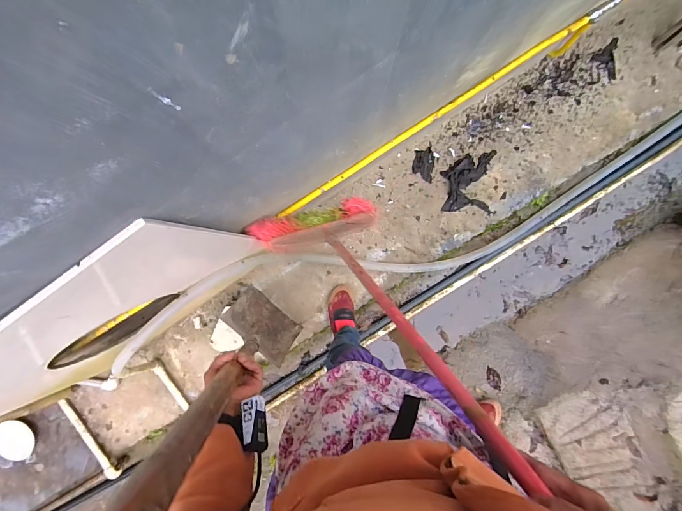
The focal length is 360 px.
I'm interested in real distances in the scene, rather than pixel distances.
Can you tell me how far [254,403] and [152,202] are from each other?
0.31m

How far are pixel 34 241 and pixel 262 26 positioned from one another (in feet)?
1.04

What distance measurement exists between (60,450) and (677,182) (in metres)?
2.64

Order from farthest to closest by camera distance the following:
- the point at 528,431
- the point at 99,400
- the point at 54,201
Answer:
the point at 99,400, the point at 528,431, the point at 54,201

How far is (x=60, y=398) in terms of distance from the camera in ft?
4.45

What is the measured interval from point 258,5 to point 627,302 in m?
1.49

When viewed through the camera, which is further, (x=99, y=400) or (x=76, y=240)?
(x=99, y=400)

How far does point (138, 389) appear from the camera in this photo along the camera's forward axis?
139.4cm

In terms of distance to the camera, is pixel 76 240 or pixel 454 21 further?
pixel 454 21

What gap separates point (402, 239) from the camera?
4.304ft

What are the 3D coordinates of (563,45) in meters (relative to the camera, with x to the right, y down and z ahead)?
(0.740, -0.701, 1.188)

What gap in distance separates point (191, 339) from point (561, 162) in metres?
1.52

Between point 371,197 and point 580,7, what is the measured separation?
754 millimetres

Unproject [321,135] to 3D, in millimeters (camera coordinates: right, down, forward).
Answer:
(-33, -203, 602)

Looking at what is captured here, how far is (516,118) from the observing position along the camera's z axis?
127.6 cm

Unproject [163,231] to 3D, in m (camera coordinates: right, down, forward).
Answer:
(-0.690, -0.093, 1.386)

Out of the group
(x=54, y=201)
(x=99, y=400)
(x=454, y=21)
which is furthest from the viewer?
(x=99, y=400)

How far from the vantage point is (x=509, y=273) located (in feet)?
4.55

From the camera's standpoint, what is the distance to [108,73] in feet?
0.74

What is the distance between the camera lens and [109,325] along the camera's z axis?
3.437 ft

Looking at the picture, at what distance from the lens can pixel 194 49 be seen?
251 mm

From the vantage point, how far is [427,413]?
0.61 m
